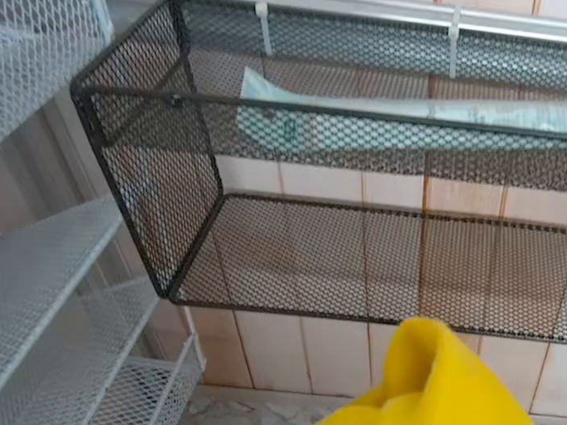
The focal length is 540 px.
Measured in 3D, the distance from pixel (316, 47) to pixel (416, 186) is 13 cm.
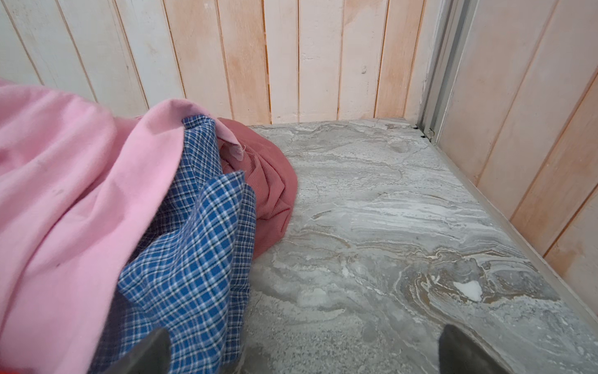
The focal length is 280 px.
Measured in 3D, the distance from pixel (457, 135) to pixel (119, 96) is 53 cm.
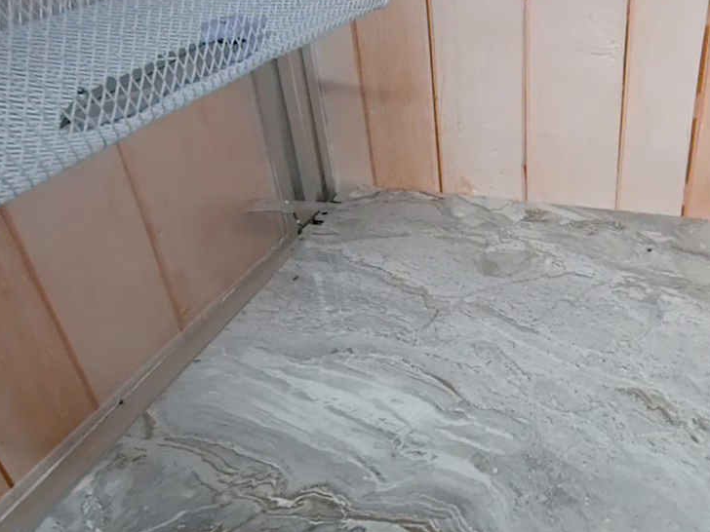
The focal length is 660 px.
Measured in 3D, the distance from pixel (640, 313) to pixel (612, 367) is 5 cm.
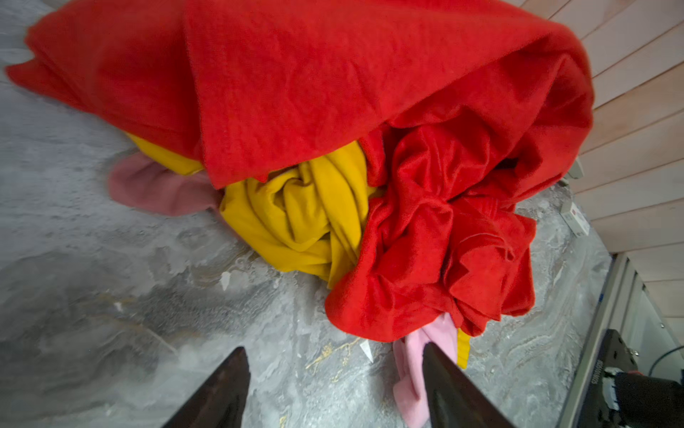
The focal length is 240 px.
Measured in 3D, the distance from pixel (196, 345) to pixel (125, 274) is 6 cm.
